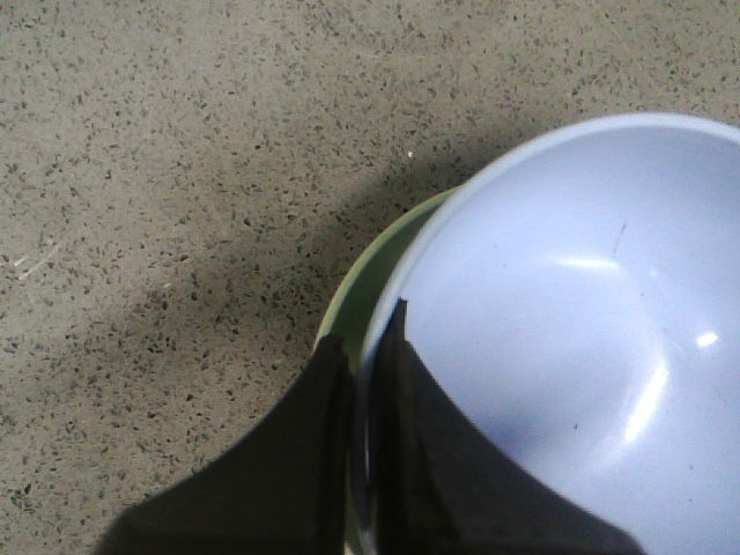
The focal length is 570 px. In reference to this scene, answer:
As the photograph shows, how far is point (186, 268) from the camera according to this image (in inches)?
8.21

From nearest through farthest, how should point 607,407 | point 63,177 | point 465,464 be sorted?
1. point 465,464
2. point 607,407
3. point 63,177

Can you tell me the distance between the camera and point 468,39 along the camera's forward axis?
0.235 metres

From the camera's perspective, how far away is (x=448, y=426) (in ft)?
0.282

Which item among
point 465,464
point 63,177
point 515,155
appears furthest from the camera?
point 63,177

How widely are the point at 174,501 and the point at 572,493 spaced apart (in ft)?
0.466

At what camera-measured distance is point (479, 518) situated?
0.063 metres

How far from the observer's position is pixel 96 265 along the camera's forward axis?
206 mm

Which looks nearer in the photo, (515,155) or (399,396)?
(399,396)

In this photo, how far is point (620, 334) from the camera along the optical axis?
17.5cm

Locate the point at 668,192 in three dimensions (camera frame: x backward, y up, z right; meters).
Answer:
(-0.154, 0.016, 0.080)

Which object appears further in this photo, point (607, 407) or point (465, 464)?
point (607, 407)

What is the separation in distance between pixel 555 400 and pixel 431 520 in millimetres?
120

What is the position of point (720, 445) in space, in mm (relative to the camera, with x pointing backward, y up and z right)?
(-170, -58, 104)

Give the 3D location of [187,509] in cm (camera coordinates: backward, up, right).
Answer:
(-6.1, -2.8, -2.0)

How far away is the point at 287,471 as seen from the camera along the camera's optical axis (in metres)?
0.071

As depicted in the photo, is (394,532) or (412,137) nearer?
(394,532)

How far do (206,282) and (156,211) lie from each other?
33 millimetres

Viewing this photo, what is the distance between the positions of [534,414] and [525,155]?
82 millimetres

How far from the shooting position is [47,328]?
200 millimetres

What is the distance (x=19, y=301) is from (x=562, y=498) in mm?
197

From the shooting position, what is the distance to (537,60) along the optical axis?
23.6 cm

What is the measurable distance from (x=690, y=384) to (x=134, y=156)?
0.672 feet
